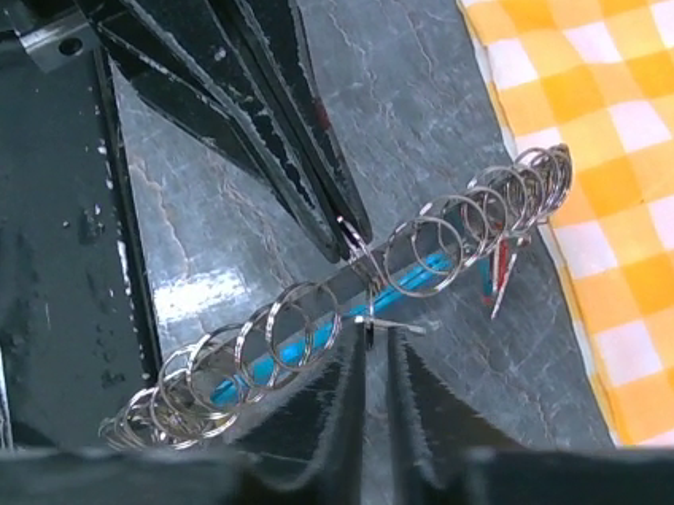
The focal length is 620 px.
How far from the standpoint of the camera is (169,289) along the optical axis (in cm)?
29.4

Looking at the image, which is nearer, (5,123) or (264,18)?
(264,18)

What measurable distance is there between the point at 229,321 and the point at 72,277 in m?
0.08

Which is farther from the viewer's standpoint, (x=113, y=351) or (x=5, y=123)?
(x=5, y=123)

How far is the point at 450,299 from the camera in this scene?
0.936 ft

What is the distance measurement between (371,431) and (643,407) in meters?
0.12

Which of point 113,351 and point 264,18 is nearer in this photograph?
point 264,18

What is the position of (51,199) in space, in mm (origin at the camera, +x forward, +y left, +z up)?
(307, 136, 25)

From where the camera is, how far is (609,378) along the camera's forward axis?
0.27m

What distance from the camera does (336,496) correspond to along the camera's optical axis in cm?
8.2

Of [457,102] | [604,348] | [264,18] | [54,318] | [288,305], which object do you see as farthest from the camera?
[457,102]

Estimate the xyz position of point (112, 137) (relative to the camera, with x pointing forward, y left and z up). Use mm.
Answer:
(316, 111, 57)

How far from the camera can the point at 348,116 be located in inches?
12.31

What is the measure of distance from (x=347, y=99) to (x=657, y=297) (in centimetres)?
17.7

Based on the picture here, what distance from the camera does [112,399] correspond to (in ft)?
0.92

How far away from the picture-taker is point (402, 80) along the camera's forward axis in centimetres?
31.6

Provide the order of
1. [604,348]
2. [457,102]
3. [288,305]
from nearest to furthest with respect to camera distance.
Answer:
[288,305]
[604,348]
[457,102]

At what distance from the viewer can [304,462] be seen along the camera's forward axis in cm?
7.5

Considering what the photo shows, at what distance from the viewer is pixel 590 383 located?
0.891 ft

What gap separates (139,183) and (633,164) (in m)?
0.24

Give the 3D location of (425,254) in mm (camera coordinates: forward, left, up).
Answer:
(163, -23, -1)

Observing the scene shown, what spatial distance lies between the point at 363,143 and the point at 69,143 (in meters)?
0.14

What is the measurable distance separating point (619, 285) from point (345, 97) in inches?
6.33
